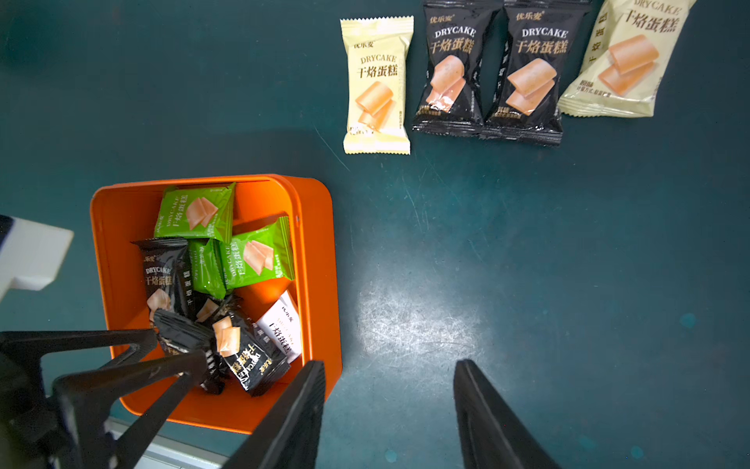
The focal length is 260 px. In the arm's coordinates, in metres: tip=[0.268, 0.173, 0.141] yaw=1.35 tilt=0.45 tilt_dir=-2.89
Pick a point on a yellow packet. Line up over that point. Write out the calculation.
Yellow packet: at (636, 26)
Spot straight below the gripper: (411, 284)
Gap right in the image ≈ 0.140 m
Gap up in the image ≈ 0.167 m
Image right, in the arm's axes = (cos(yaw), sin(yaw)) = (cos(1.35), sin(1.35)) = (0.219, 0.976)
Image up, in the arm's axes = (-sin(yaw), cos(yaw)) = (-0.976, 0.219)
Move = gap right · image right + gap up · image up = 0.140 · (0.219, 0.976) + 0.167 · (-0.976, 0.219) = (-0.132, 0.173) m
New position = tip + move = (0.268, 0.173) + (-0.132, 0.173) = (0.136, 0.346) m
Distance to move = √((-0.132)² + 0.173²) = 0.218 m
Lined up already (within 0.02 m)? 0.218 ≥ 0.02, so no
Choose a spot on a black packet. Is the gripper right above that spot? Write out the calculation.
Black packet: at (543, 22)
Spot straight below the gripper: (411, 284)
Gap right in the image ≈ 0.087 m
Gap up in the image ≈ 0.176 m
Image right, in the arm's axes = (cos(yaw), sin(yaw)) = (cos(1.35), sin(1.35)) = (0.219, 0.976)
Image up, in the arm's axes = (-sin(yaw), cos(yaw)) = (-0.976, 0.219)
Move = gap right · image right + gap up · image up = 0.087 · (0.219, 0.976) + 0.176 · (-0.976, 0.219) = (-0.153, 0.123) m
New position = tip + move = (0.268, 0.173) + (-0.153, 0.123) = (0.115, 0.296) m
Distance to move = √((-0.153)² + 0.123²) = 0.196 m
Lined up (within 0.02 m)? 0.196 ≥ 0.02, so no
